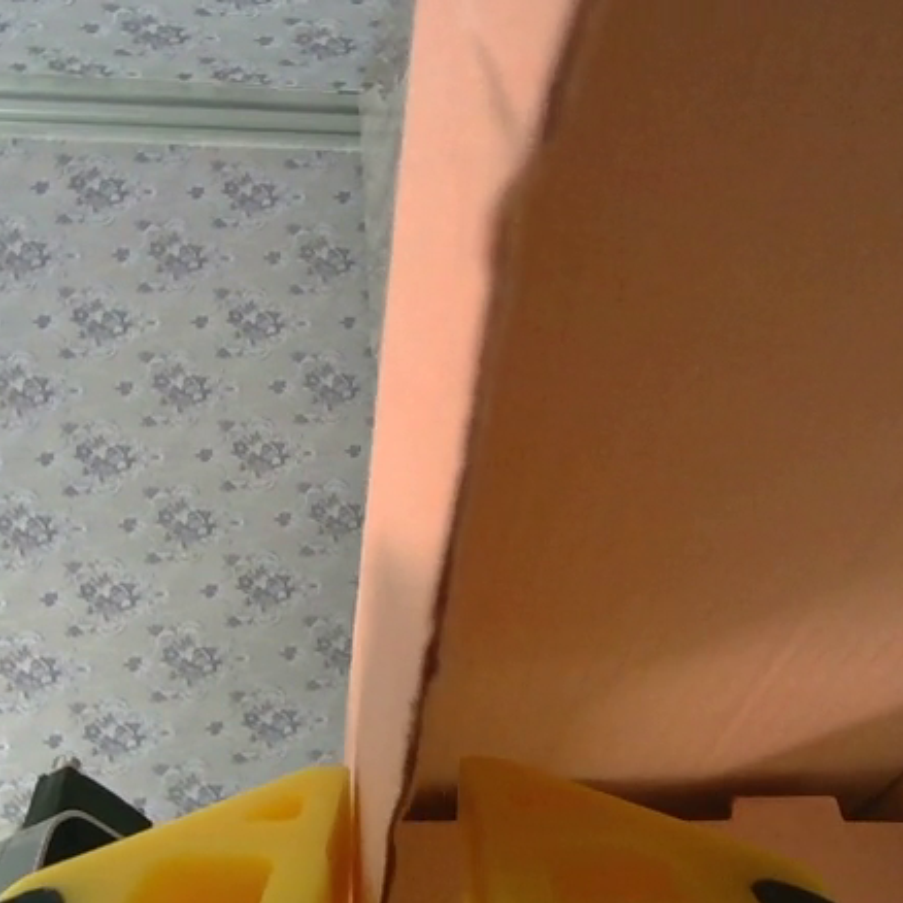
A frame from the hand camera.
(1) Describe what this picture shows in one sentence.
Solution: Two yellow gripper fingers are at the edge of a brown cardboard box, with a pale floral-patterned surface visible to the left.
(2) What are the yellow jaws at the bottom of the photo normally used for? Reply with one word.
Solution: Gripping
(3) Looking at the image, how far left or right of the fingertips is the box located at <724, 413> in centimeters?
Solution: 3.2cm right, more or less.
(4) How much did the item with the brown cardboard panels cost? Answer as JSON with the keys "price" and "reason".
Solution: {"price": null, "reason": "The photo doesn't show what it cost, so I can't tell."}
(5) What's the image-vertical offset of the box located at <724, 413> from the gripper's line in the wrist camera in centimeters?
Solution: 4.5cm up in the tool frame.
